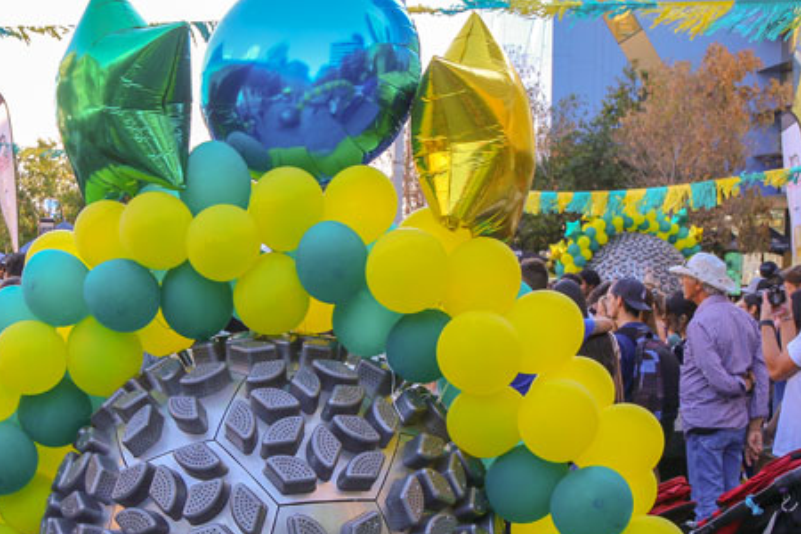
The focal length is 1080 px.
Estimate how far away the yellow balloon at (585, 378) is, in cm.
349.2
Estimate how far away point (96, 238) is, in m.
3.553
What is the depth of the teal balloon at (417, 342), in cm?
335.2
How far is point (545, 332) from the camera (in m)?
3.393
